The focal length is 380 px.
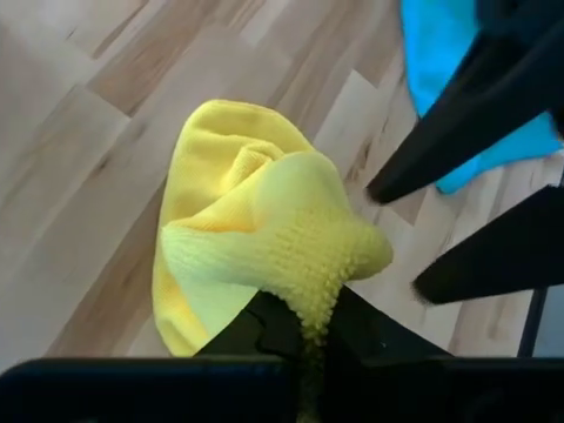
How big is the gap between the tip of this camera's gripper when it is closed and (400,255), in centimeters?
27.7

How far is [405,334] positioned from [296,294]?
0.081ft

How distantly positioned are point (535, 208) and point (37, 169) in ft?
0.91

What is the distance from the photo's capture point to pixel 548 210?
0.13 metres

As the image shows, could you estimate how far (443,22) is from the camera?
424 mm

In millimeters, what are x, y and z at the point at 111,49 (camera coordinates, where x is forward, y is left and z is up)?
(280, 128, 121)

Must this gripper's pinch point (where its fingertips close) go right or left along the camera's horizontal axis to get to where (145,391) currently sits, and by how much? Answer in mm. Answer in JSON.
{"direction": "left", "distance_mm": 19}

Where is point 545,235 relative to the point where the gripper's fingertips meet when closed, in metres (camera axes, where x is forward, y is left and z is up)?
(0.010, -0.076, 0.013)

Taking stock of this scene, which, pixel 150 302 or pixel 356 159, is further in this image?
pixel 356 159

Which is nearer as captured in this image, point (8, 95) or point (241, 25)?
point (8, 95)

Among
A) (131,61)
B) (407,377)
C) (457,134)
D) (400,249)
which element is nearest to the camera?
(407,377)

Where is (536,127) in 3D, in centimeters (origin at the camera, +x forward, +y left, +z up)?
(45.8, -30.2, 10.0)

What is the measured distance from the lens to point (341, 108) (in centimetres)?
36.3

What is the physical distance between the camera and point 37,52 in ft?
0.85

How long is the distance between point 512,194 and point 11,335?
500 millimetres

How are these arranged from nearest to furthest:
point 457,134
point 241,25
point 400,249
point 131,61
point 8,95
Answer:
point 457,134 → point 8,95 → point 131,61 → point 241,25 → point 400,249

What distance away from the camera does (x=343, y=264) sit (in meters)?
0.09

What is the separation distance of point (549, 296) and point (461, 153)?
418 mm

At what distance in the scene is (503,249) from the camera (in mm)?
125

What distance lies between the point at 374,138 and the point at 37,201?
0.29 meters

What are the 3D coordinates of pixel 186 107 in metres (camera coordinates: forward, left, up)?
(0.298, 0.076, 0.082)

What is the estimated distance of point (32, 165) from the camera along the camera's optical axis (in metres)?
0.25

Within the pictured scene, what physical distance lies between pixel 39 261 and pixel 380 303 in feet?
0.90

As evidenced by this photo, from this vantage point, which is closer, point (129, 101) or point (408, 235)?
point (129, 101)

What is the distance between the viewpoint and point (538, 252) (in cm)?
11.6

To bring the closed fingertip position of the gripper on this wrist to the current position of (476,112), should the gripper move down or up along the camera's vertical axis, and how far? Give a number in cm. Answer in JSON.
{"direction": "up", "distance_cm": 5.1}

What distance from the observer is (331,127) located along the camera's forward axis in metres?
0.35
